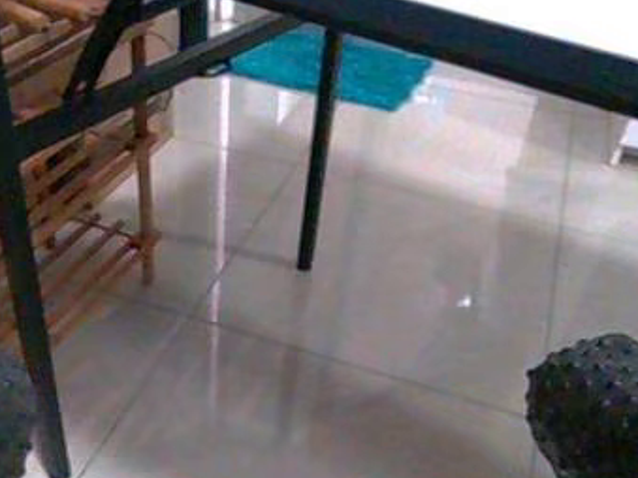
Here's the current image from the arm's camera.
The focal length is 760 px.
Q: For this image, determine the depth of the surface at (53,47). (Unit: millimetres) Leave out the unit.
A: 907
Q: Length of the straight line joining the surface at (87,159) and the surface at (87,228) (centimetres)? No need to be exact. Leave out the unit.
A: 17
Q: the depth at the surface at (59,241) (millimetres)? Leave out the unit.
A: 1180
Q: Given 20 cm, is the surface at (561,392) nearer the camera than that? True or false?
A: True
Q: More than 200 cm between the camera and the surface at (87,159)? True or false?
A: False
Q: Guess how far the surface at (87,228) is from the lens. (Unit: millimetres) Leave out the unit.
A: 1172
